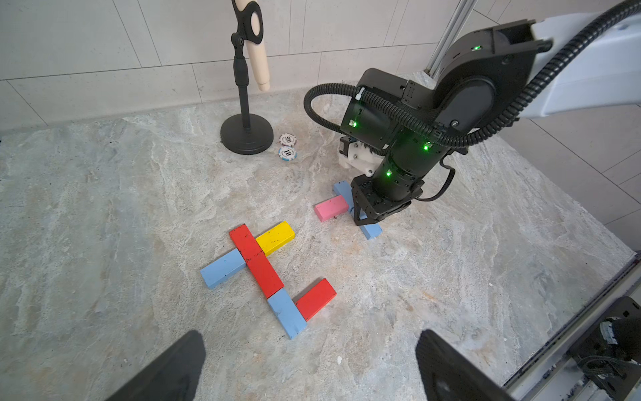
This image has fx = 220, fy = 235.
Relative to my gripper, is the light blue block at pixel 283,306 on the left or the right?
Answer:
Left.
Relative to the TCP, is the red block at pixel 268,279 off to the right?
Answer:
No.
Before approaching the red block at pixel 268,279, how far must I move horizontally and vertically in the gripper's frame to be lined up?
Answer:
0.064 m left / 0.150 m down.
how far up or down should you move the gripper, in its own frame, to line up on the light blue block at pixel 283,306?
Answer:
0.171 m down.
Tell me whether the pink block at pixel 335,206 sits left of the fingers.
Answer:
No.
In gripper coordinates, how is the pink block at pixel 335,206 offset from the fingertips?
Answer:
0.044 m right / 0.098 m down / 0.314 m forward.
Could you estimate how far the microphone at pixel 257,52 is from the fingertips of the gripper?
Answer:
Approximately 0.443 m.
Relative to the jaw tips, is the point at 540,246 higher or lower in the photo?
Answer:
Higher.
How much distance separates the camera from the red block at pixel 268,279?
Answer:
Approximately 0.335 m.
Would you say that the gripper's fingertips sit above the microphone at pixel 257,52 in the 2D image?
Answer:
No.
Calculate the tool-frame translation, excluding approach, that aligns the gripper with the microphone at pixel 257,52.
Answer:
0.095 m left / 0.141 m up.
